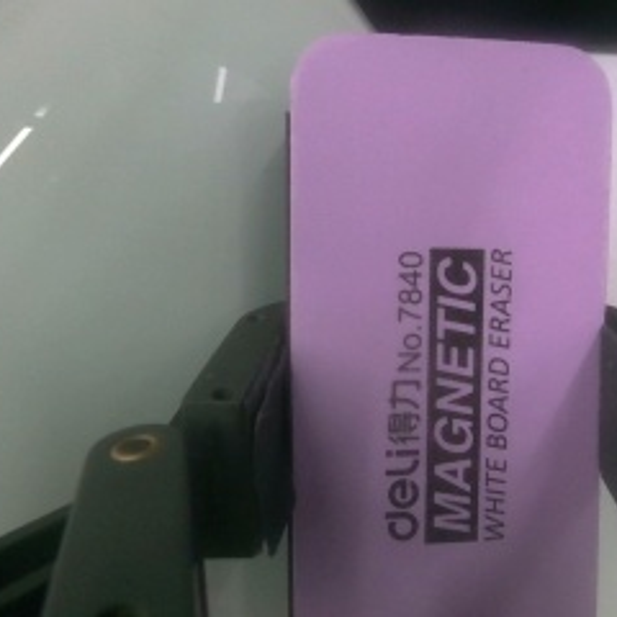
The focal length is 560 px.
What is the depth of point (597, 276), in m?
0.088
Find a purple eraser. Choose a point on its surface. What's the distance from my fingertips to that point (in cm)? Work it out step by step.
Where the fingertips would meet: pixel (430, 345), depth ≈ 11.4 cm
Purple eraser: pixel (453, 129), depth ≈ 8.5 cm
Forward = object depth - fingertip depth = 8.5 - 11.4 = -2.9 cm
Right of the fingertips ≈ 0.1 cm
Down from the fingertips ≈ -3.5 cm
Total distance = sqrt(forward^2 + right^2 + down^2) = sqrt((-2.9)^2 + 0.1^2 + (-3.5)^2) = 4.5 cm
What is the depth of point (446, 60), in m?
0.084
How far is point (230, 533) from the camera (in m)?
0.073
